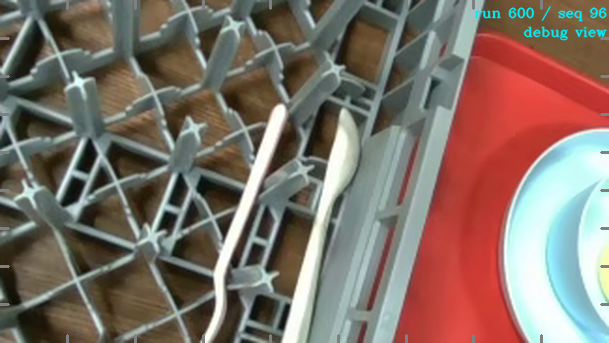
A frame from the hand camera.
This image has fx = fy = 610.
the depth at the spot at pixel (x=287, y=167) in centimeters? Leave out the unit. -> 35.7
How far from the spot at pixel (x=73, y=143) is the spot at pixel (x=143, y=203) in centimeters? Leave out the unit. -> 4.9
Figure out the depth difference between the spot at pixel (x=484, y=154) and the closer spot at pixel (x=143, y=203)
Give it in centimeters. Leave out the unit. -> 7.4
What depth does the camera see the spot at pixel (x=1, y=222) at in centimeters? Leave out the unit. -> 31.8
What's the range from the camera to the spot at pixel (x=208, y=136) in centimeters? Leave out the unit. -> 35.7
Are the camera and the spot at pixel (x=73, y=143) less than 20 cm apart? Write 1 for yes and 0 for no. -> 0
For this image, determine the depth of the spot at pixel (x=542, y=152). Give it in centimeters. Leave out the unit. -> 42.4
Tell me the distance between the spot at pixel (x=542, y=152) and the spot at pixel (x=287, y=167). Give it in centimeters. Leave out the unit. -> 18.9
